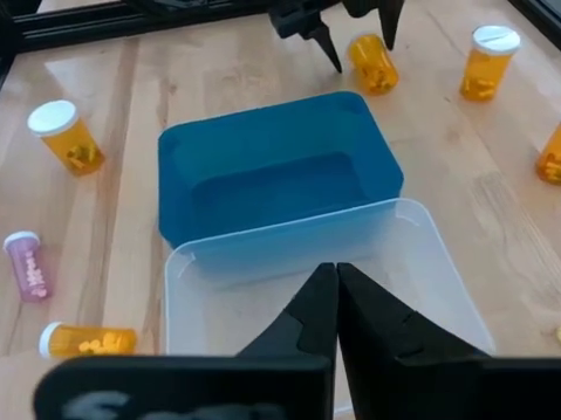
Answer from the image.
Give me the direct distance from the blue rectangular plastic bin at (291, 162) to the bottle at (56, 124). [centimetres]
roughly 22.5 centimetres
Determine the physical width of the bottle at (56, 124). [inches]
1.6 inches, roughly.
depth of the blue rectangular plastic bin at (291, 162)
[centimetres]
The depth is 38.9 centimetres.
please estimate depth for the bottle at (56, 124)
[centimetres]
Close to 35.3 centimetres.
